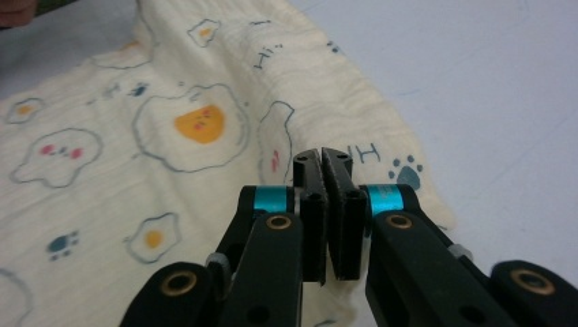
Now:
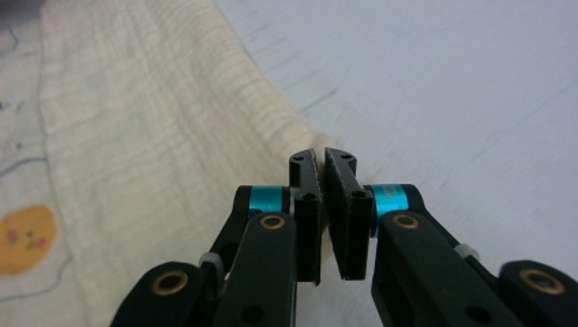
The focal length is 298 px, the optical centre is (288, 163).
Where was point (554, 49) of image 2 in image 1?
[512, 114]
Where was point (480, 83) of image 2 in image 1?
[446, 150]
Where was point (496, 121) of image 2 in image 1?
[461, 190]
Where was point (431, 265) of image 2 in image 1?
on the gripper
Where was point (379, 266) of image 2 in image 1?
on the gripper
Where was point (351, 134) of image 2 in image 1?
hidden
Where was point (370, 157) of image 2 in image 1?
hidden
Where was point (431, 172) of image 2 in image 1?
hidden
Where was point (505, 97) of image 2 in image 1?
[468, 164]
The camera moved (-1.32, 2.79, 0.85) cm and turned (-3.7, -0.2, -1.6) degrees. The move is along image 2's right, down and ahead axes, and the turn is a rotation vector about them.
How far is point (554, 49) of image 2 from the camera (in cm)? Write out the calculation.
Same point in image 1: (512, 114)
Lens distortion: small
With the camera's turn undone = (512, 114) rotated by (3.7, 0.2, 1.6) degrees = (518, 100)
Disparity in y = 100 − 49 = 51 px
Pixels from centre = 100 − 163 = -63 px
Depth = (focal length × move down − pixels from centre × move ahead) / disparity = (298 × 2.79 − (-63) × 0.85) / 51 = (831.42 − (-53.55)) / 51 = 884.97 / 51 = 17.4 cm
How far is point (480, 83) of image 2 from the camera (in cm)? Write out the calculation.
Same point in image 1: (446, 150)
Lens distortion: small
With the camera's turn undone = (446, 150) rotated by (3.7, 0.2, 1.6) degrees = (449, 135)
Disparity in y = 135 − 83 = 52 px
Pixels from centre = 135 − 163 = -28 px
Depth = (focal length × move down − pixels from centre × move ahead) / disparity = (298 × 2.79 − (-28) × 0.85) / 52 = (831.42 − (-23.8)) / 52 = 855.22 / 52 = 16.4 cm
